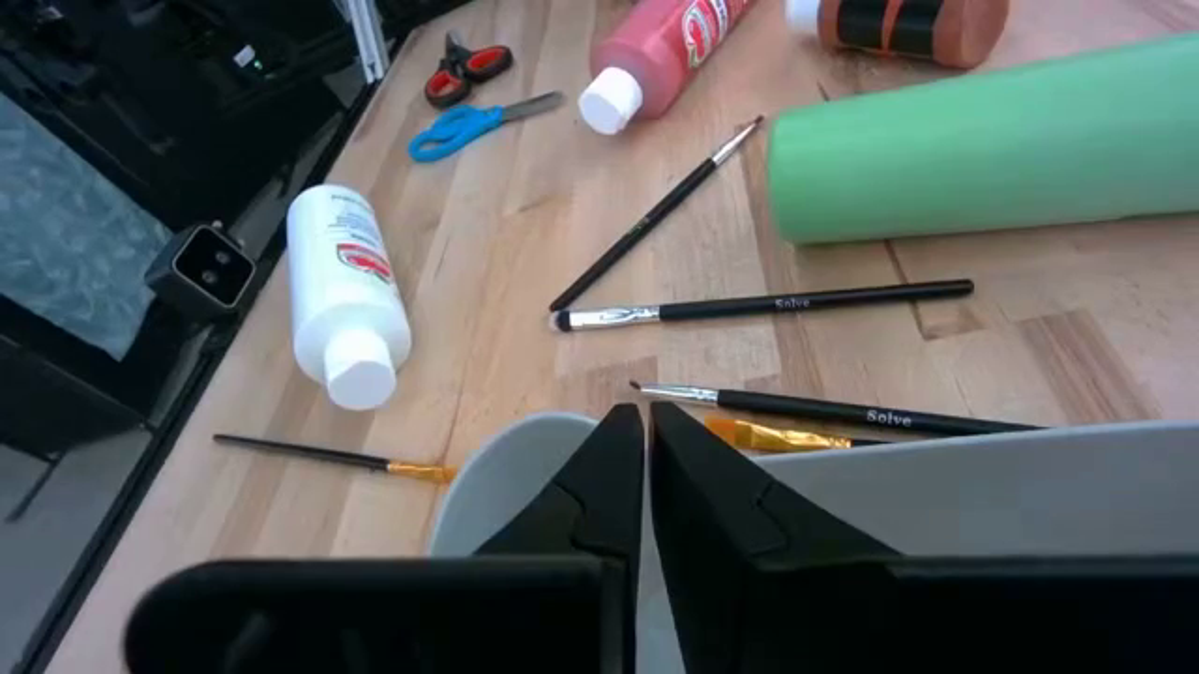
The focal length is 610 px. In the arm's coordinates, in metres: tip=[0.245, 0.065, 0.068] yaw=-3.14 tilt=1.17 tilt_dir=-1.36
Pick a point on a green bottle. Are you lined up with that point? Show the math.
Green bottle: at (1055, 141)
Spot straight below the gripper: (773, 598)
Offset right in the picture ≈ 0.113 m
Offset up in the picture ≈ 0.103 m
Picture right, in the arm's axes = (cos(yaw), sin(yaw)) = (cos(-3.14), sin(-3.14)) = (-1.000, -0.002)
Picture up, in the arm's axes = (-sin(yaw), cos(yaw)) = (0.002, -1.000)
Move = offset right × picture right + offset up × picture up = 0.113 × (-1.000, -0.002) + 0.103 × (0.002, -1.000) = (-0.113, -0.103) m
Target = tip + move = (0.245, 0.065) + (-0.113, -0.103) = (0.132, -0.038) m
Length of the move = √((-0.113)² + (-0.103)²) = 0.153 m
Lined up (within 0.02 m)? 0.153 ≥ 0.02, so no
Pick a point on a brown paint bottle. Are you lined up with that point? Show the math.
Brown paint bottle: at (947, 30)
Spot straight below the gripper: (773, 598)
Offset right in the picture ≈ 0.120 m
Offset up in the picture ≈ 0.208 m
Picture right, in the arm's axes = (cos(yaw), sin(yaw)) = (cos(-3.14), sin(-3.14)) = (-1.000, -0.002)
Picture up, in the arm's axes = (-sin(yaw), cos(yaw)) = (0.002, -1.000)
Move = offset right × picture right + offset up × picture up = 0.120 × (-1.000, -0.002) + 0.208 × (0.002, -1.000) = (-0.120, -0.208) m
Target = tip + move = (0.245, 0.065) + (-0.120, -0.208) = (0.125, -0.143) m
Length of the move = √((-0.120)² + (-0.208)²) = 0.240 m
Lined up (within 0.02 m)? 0.240 ≥ 0.02, so no
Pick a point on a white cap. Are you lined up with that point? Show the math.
White cap: at (609, 100)
Spot straight below the gripper: (773, 598)
Offset right in the picture ≈ -0.028 m
Offset up in the picture ≈ 0.246 m
Picture right, in the arm's axes = (cos(yaw), sin(yaw)) = (cos(-3.14), sin(-3.14)) = (-1.000, -0.002)
Picture up, in the arm's axes = (-sin(yaw), cos(yaw)) = (0.002, -1.000)
Move = offset right × picture right + offset up × picture up = -0.028 × (-1.000, -0.002) + 0.246 × (0.002, -1.000) = (0.028, -0.246) m
Target = tip + move = (0.245, 0.065) + (0.028, -0.246) = (0.273, -0.181) m
Length of the move = √(0.028² + (-0.246)²) = 0.248 m
Lined up (within 0.02 m)? 0.248 ≥ 0.02, so no
